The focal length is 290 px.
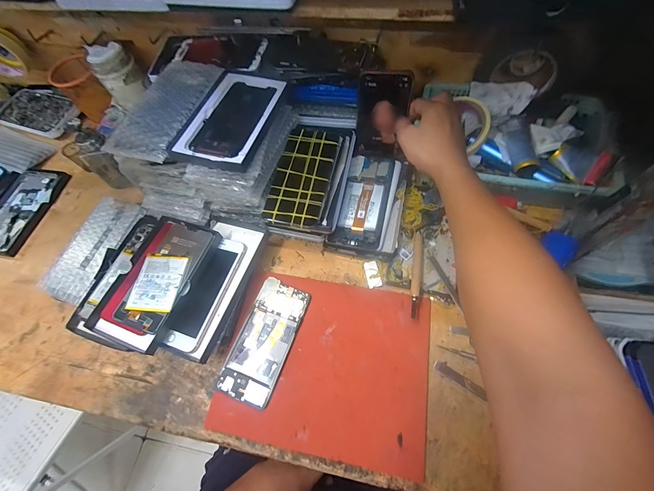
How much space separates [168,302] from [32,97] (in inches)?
24.02

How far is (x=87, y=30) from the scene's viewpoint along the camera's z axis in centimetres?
52.1

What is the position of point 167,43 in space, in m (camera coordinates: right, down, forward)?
(-0.264, -0.333, 0.477)

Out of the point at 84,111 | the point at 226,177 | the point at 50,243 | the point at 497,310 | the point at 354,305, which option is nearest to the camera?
the point at 497,310

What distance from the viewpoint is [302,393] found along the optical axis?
353 millimetres

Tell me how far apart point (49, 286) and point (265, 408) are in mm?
363

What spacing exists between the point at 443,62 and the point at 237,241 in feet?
1.380

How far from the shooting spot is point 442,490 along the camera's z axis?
0.305 m

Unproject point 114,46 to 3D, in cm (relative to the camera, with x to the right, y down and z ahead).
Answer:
(-36.0, -33.7, 48.9)

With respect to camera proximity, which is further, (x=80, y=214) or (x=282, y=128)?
(x=80, y=214)

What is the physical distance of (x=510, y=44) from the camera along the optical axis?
0.400m

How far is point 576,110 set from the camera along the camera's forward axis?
43.8cm

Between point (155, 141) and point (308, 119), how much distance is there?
0.737 ft

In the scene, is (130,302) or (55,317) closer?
(130,302)

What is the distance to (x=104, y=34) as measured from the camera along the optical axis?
513 mm

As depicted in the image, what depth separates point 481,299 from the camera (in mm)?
235

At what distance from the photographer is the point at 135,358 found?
39.1 cm

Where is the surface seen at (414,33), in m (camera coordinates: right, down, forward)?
(0.128, -0.310, 0.423)

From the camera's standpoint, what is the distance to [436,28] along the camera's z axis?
0.409 m

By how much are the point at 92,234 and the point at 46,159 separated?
264 mm

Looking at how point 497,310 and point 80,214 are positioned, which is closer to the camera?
point 497,310

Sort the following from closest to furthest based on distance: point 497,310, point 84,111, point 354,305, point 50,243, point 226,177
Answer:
point 497,310 → point 226,177 → point 354,305 → point 50,243 → point 84,111

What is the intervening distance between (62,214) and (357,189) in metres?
0.525
